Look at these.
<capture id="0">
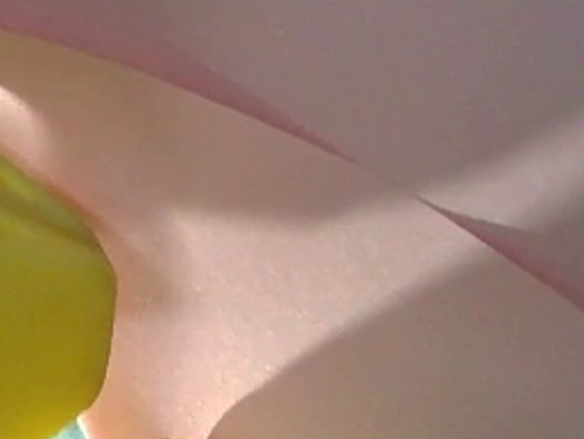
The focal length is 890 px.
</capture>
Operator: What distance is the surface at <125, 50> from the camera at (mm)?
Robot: 87 mm
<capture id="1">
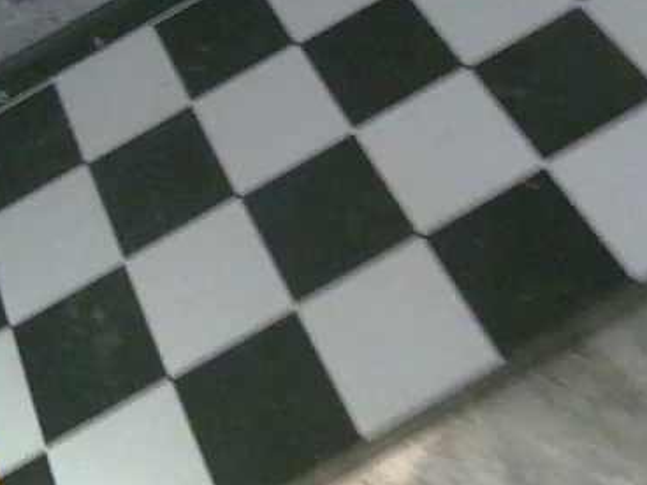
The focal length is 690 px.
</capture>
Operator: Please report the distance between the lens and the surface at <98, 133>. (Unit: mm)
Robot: 230 mm
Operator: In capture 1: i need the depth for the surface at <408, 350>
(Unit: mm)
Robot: 182 mm
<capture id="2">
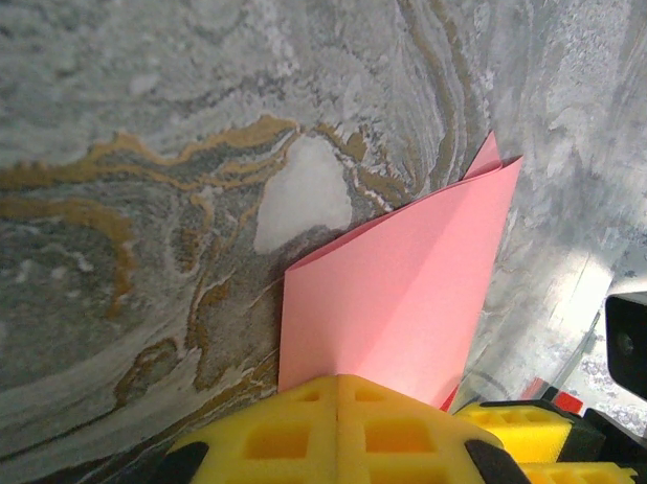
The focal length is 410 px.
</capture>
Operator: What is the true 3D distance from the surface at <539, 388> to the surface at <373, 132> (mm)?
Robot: 431 mm
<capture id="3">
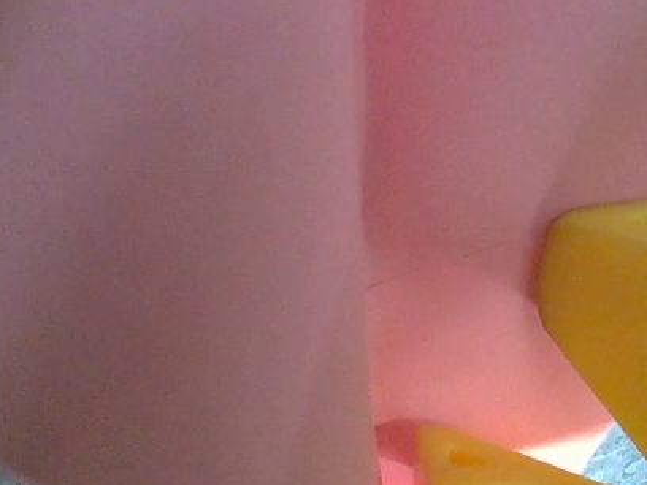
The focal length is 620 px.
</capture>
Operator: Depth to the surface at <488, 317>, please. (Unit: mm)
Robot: 84 mm
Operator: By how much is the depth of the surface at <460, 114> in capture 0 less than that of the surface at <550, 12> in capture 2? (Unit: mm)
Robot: 34 mm
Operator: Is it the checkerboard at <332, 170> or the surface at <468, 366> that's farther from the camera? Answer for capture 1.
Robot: the checkerboard at <332, 170>
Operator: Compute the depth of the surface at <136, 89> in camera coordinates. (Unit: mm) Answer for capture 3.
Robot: 60 mm
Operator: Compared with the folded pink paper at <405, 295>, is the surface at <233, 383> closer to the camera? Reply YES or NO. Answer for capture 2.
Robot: YES
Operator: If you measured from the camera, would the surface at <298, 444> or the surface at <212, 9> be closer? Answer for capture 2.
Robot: the surface at <212, 9>
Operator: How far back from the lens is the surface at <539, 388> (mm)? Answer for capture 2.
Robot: 408 mm
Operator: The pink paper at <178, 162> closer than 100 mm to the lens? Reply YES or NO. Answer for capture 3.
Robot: YES
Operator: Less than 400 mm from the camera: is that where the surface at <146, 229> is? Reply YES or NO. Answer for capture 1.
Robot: YES
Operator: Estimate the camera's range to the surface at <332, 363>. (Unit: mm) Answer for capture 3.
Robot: 76 mm
